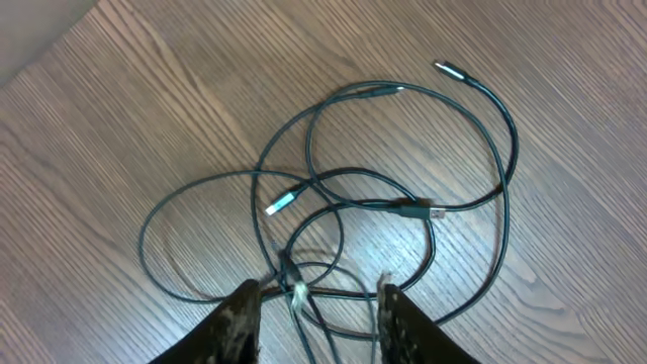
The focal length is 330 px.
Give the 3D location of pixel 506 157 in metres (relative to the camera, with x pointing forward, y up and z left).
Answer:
(0.304, 0.024, -0.170)

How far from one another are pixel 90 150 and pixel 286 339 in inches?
10.31

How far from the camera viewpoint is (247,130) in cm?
31.1

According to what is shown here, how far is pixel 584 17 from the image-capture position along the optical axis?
0.992 feet

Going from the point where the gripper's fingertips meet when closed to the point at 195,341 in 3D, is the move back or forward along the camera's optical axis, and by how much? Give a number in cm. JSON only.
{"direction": "back", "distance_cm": 3.5}

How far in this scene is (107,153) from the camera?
31.4 centimetres

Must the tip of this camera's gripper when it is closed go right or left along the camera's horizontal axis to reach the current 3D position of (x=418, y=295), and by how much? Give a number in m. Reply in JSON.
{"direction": "right", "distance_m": 0.089}

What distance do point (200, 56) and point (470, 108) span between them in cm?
26.0

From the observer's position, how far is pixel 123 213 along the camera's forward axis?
31.4cm

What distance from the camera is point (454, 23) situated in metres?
0.306

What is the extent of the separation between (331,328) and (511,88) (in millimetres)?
281

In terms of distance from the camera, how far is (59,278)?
31.6 centimetres

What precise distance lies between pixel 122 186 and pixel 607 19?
0.482 m

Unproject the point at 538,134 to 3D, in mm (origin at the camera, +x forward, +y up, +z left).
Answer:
(303, 44, -199)

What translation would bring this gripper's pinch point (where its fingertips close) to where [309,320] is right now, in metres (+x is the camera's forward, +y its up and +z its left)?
(0.213, -0.096, 0.013)

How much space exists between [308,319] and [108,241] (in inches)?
8.14

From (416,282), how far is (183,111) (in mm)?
272

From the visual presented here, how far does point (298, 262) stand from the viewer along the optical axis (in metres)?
0.309

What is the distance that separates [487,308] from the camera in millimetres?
305

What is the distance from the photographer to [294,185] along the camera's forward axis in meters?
0.309

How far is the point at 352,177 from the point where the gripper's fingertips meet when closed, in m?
0.218

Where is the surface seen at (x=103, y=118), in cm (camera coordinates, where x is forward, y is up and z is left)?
(31.4, 6.2, 21.3)
